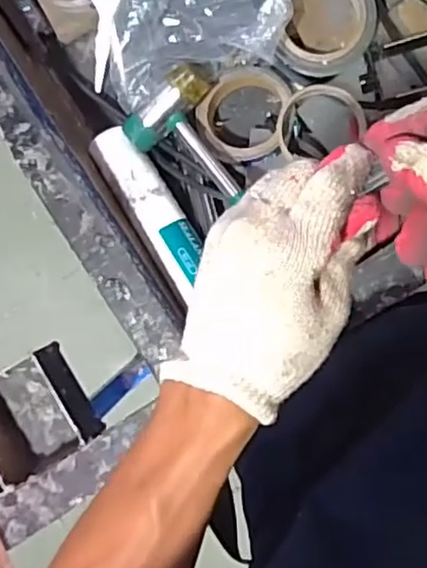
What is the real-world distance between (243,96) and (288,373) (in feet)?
1.325

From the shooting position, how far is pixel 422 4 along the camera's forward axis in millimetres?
578

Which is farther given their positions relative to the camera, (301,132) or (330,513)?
(301,132)

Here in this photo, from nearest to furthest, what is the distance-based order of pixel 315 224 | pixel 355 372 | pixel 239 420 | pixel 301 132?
pixel 315 224, pixel 239 420, pixel 355 372, pixel 301 132

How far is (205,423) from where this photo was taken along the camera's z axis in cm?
34.0

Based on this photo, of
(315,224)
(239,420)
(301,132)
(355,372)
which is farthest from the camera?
(301,132)

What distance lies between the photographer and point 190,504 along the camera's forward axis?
352mm

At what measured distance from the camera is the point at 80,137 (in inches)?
26.48

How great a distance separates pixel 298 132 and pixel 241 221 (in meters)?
0.331

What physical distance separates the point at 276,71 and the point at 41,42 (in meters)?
0.248

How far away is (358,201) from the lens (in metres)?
0.328

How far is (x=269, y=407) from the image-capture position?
0.338 metres

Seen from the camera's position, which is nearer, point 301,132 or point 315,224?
point 315,224

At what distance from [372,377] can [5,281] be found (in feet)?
3.891

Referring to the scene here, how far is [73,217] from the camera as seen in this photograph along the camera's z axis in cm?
58.8

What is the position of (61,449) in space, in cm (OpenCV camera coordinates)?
(-14.9, 16.2, 68.3)

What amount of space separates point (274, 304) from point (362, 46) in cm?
38.9

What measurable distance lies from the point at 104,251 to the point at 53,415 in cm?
19.3

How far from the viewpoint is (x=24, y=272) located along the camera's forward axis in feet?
4.804

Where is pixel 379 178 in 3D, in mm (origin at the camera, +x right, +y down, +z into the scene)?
(89, -56, 326)

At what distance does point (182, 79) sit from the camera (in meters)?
0.586

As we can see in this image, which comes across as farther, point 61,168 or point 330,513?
point 61,168

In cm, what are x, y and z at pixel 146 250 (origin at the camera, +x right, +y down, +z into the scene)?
(-6.4, -3.5, 63.1)
